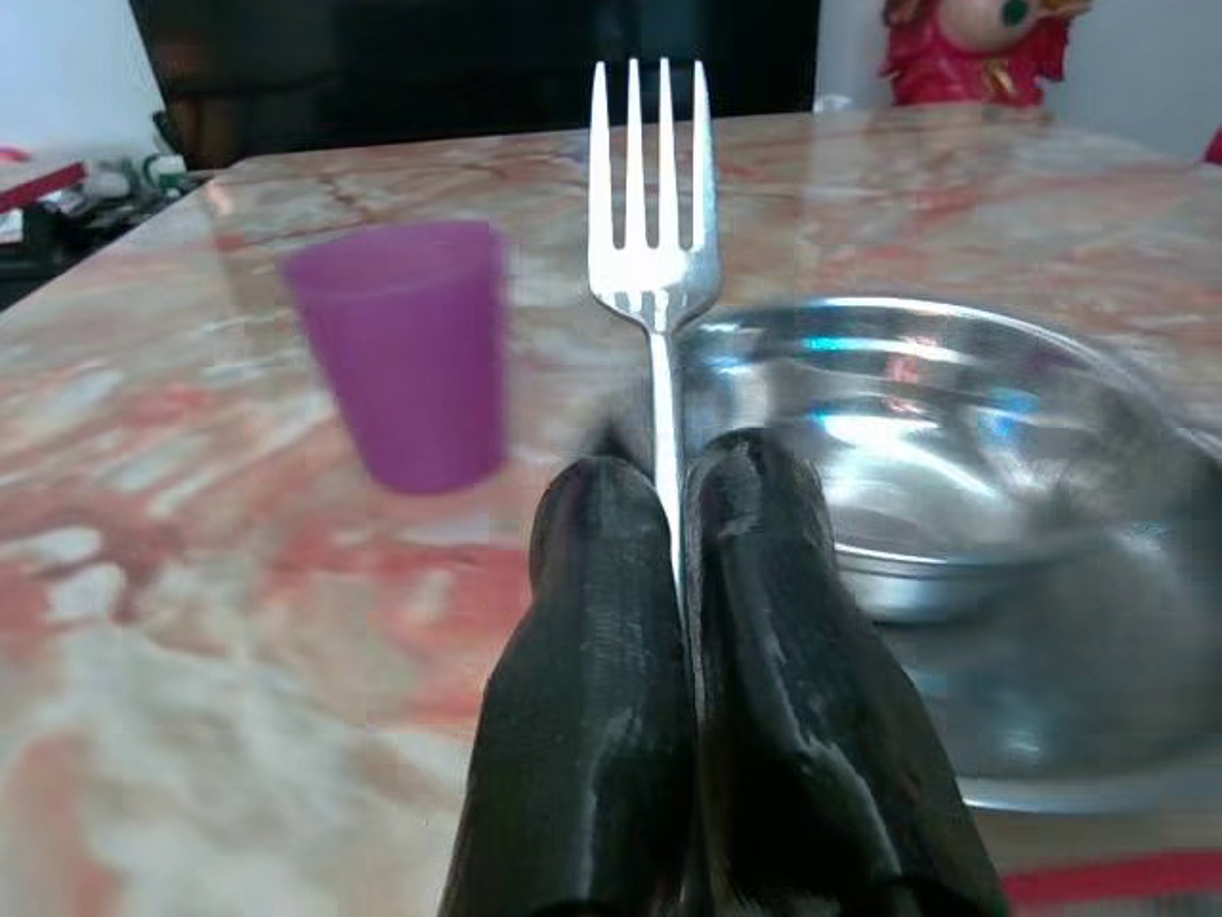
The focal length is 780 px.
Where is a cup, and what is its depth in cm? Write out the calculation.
Location: (403, 348)
Edges: (319, 366), (504, 352)
Size in the image = sqrt((504 - 319)**2 + (366 - 352)**2) = 186 px
Real size ~ 5.8 cm
Depth = focal length * real size / size in the image = 780 * 5.8 / 186 = 24.3 cm
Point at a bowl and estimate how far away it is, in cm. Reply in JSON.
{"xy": [936, 461], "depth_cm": 24.1}
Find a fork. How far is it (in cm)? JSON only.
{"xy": [655, 281], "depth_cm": 13.7}
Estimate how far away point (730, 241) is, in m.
0.512
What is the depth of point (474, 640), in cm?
22.1
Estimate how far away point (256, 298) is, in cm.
48.0
